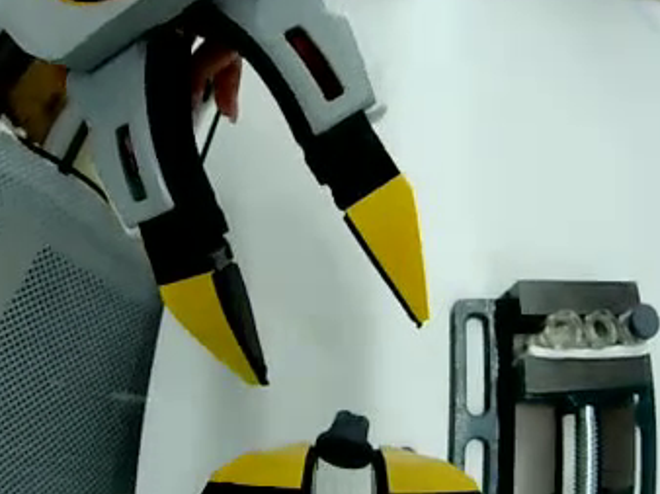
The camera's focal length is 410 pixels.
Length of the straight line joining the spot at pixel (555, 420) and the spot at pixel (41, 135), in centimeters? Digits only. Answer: 166.0
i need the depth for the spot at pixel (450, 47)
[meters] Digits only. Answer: 0.358
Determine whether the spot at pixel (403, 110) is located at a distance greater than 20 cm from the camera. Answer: yes
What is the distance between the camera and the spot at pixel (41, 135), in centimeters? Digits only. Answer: 122.6
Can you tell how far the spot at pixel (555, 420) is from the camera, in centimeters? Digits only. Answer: 17.8
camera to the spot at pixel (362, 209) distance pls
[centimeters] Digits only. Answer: 12.1
